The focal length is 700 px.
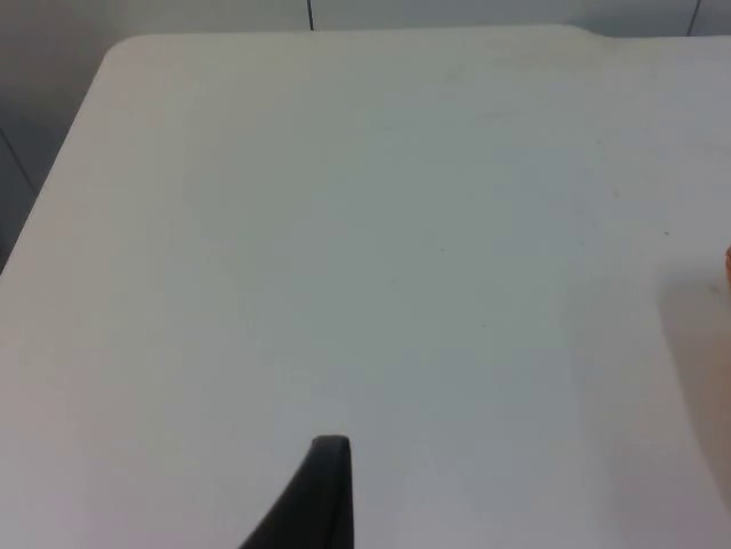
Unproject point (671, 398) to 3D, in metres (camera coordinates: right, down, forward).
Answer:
(0.194, 0.072, 0.456)

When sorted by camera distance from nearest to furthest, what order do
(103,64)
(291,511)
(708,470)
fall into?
(291,511) < (708,470) < (103,64)

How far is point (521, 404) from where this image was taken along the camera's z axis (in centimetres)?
45.6

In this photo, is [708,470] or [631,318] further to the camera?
[631,318]

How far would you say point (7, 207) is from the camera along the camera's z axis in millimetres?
1001

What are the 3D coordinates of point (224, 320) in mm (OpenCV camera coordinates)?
(-106, 24, 509)

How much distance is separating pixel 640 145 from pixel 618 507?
13.70 inches

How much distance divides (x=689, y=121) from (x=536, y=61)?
164 millimetres

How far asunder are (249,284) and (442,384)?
16.8 centimetres

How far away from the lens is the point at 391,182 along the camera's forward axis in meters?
0.61

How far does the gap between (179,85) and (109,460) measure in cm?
41.7

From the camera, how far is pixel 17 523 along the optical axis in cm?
41.2

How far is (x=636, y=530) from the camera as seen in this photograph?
1.314 ft

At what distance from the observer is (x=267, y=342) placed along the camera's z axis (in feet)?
1.62

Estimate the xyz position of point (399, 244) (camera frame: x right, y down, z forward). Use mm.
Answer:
(23, -34, 555)

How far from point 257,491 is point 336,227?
231 mm

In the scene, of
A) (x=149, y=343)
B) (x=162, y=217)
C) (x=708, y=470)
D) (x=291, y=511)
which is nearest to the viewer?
(x=291, y=511)

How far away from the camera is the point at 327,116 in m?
0.67

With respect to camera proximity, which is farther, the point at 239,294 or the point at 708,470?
the point at 239,294

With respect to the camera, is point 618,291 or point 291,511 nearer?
point 291,511

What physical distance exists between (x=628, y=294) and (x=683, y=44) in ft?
1.21

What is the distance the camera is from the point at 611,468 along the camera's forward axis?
16.76 inches

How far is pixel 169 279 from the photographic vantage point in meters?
0.54
